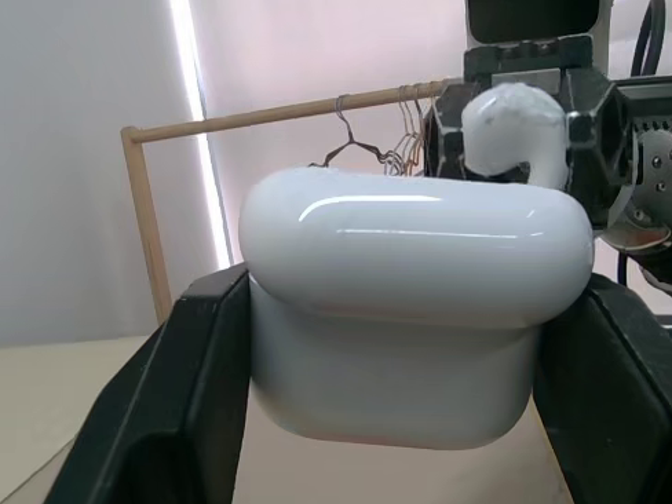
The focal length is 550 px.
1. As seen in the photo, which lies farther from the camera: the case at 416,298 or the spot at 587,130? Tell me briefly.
The spot at 587,130 is farther.
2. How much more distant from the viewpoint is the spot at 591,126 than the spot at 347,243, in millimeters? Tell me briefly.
By about 43 mm.
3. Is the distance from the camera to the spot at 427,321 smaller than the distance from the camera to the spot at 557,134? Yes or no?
Yes
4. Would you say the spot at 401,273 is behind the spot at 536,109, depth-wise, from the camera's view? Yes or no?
No
